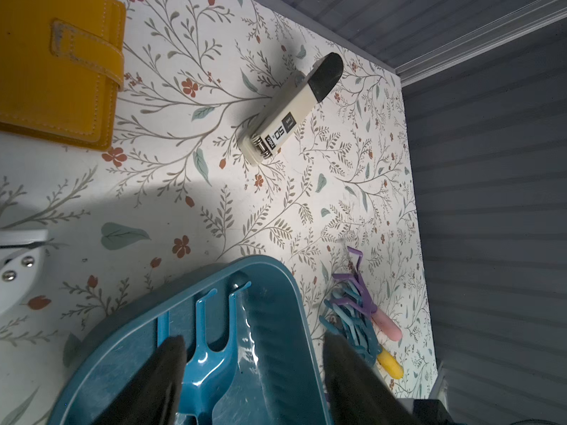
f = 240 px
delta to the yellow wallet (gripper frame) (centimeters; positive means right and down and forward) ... [-12.0, -9.6, 8.4]
